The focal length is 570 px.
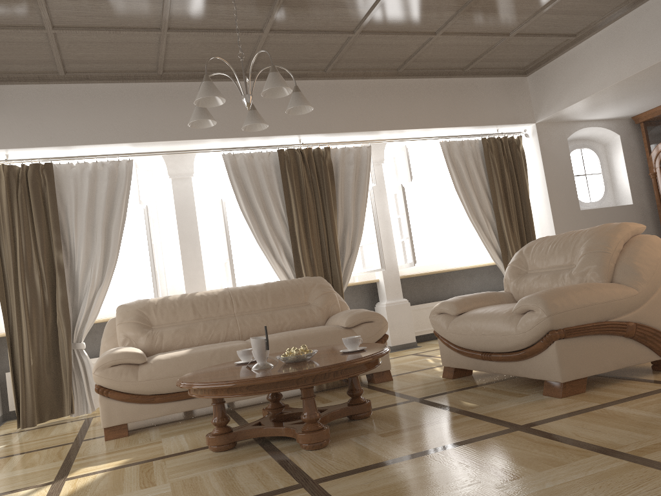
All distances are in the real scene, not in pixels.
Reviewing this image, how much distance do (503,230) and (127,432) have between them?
442 cm

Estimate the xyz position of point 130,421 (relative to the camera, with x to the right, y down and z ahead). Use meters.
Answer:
(-1.31, 1.13, 3.73)

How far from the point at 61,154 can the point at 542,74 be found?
16.6 ft

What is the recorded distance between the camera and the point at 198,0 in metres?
4.06

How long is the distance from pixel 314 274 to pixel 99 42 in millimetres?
2712

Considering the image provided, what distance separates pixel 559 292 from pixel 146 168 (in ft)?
14.5

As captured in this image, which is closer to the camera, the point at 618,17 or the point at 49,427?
the point at 49,427

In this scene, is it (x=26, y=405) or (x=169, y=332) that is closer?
(x=169, y=332)

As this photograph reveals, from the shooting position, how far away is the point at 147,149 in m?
5.36

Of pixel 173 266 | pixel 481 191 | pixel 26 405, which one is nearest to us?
pixel 26 405

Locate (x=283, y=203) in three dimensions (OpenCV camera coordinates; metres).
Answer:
(-0.47, -0.44, 5.65)

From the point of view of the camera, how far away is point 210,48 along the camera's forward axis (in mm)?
4820

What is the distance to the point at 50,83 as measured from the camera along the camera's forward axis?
4924 mm

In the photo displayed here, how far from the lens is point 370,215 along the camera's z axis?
6.43 metres

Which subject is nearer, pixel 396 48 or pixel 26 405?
pixel 26 405

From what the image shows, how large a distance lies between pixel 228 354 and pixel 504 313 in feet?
6.09

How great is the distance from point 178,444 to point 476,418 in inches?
65.7

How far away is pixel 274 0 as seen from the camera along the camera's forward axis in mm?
4208

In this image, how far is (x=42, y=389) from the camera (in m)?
4.75

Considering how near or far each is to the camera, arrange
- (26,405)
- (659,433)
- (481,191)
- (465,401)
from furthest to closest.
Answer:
1. (481,191)
2. (26,405)
3. (465,401)
4. (659,433)

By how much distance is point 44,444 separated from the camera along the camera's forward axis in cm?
385

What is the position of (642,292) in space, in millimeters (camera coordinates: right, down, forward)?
(1759, 253, 3227)

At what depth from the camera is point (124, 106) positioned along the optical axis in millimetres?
5113
